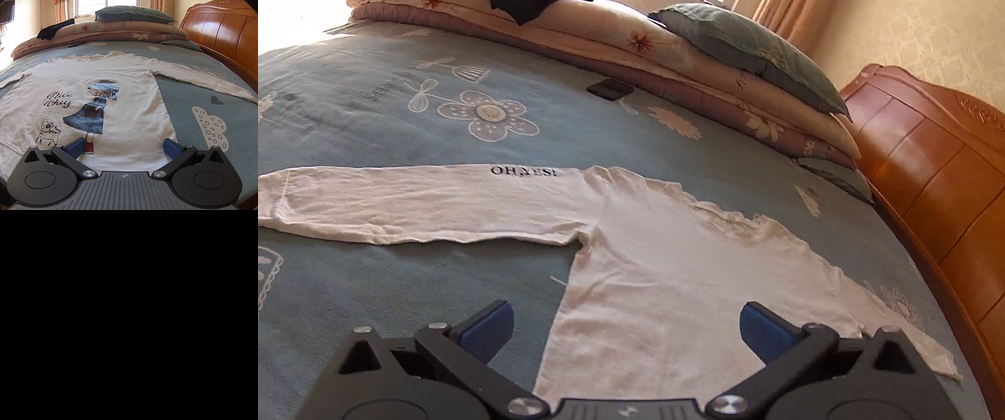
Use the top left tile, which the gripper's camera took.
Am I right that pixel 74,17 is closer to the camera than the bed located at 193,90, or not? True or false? false
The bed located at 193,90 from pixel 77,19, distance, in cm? 279.0
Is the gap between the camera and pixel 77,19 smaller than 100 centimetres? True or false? false
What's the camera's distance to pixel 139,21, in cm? 80.4
